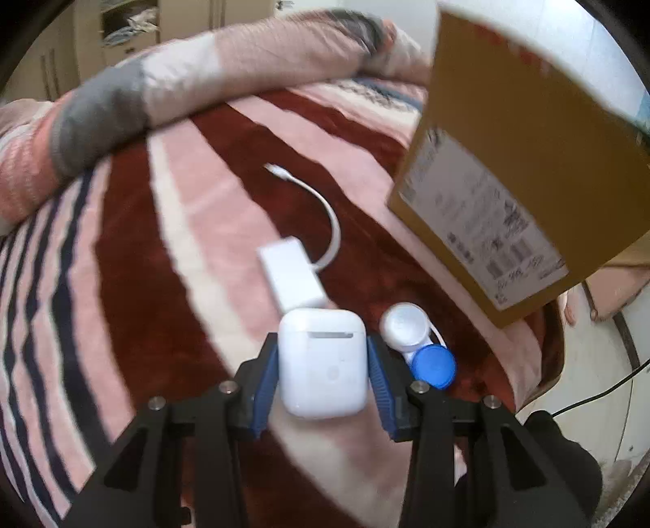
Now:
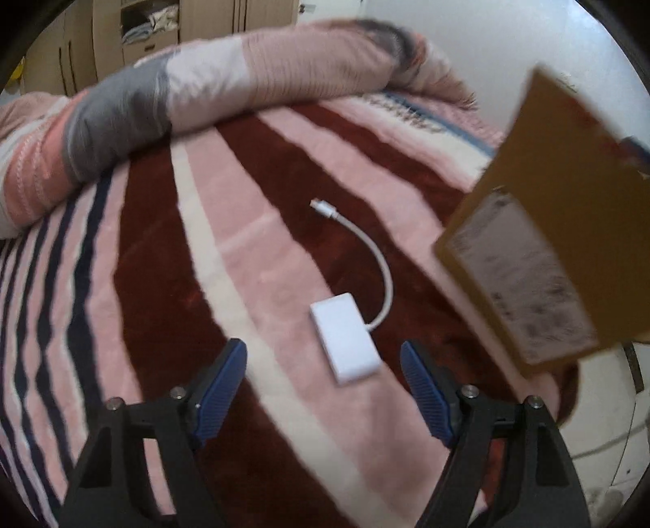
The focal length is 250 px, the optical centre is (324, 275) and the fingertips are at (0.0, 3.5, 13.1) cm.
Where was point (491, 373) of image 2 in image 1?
[458, 321]
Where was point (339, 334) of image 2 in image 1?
[285, 274]
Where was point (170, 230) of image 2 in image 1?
[144, 203]
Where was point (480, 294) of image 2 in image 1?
[436, 238]
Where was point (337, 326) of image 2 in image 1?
[283, 266]
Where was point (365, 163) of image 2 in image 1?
[324, 136]
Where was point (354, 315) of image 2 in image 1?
[300, 256]
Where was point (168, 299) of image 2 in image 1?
[137, 257]
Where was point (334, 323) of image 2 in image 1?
[280, 264]
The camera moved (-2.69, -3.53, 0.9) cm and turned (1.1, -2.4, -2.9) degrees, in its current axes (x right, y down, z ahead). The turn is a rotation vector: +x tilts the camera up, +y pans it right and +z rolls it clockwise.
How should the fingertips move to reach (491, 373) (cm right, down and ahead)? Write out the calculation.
Match in image 1: (458, 321)
Lens distortion: too large to triangulate
Depth by eye ≈ 15.0 cm
Right of the camera ≈ 12.9 cm
Down from the camera ≈ 7.5 cm
From the fingertips = (right, down, depth) - fingertips = (12.9, 7.5, 15.0) - (0.0, 3.5, 13.1) = (12.9, 4.0, 1.9) cm
Between the fingers? no
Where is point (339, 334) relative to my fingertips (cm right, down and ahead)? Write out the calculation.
Match in image 1: (285, 274)
Lens distortion: small
Without the rotation = (285, 274) rotated by (-1.1, 2.4, 2.9) degrees = (296, 277)
Disparity in y = 277 - 334 = -57 px
Pixels from centre = 277 - 275 = 2 px
Depth = (focal length · move down - pixels from centre · move ahead) / disparity = (250 · (-3.53) - 2 · 0.9) / (-57) = (-882.5 - 1.8) / (-57) = -884.3 / (-57) = 15.5 cm
Right of the camera = (x - centre x) · depth / focal length = (339 - 324) · 15.5 / 250 = 0.9 cm
Down from the camera = (y - centre y) · depth / focal length = (334 - 275) · 15.5 / 250 = 3.7 cm
From the fingertips = (right, down, depth) - fingertips = (0.9, 3.7, 15.5) - (0.0, 3.5, 13.1) = (0.9, 0.2, 2.4) cm
Between the fingers? no
